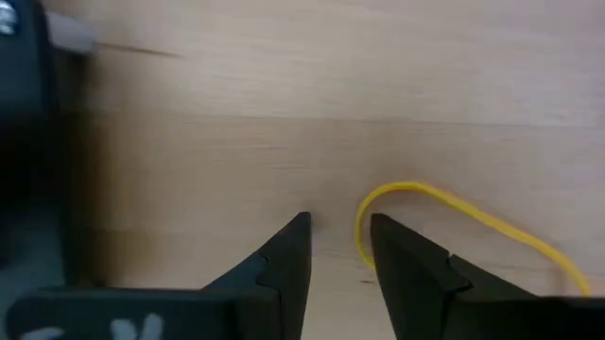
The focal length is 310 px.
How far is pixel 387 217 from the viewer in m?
0.098

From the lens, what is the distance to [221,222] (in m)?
0.108

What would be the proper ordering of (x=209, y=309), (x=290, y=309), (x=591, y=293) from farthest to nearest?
(x=591, y=293), (x=290, y=309), (x=209, y=309)

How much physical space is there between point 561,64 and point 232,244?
11.4 centimetres

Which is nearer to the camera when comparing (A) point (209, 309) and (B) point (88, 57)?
(A) point (209, 309)

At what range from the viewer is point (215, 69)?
0.098 metres

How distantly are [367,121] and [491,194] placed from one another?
1.70 inches

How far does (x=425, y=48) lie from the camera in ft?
0.285

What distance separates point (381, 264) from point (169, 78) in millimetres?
90

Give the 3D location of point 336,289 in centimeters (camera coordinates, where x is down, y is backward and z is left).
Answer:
(4.0, -10.6, -1.1)

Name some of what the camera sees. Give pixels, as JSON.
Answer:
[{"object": "yellow band", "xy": [454, 222]}]

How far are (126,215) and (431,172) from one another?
4.25 inches

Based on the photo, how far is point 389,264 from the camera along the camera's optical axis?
0.086m

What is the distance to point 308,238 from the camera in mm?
88

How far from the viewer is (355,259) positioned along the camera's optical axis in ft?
0.336

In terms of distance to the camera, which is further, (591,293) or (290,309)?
(591,293)

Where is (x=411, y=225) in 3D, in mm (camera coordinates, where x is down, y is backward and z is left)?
(16, -97, -34)

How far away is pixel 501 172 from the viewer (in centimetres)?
9.0
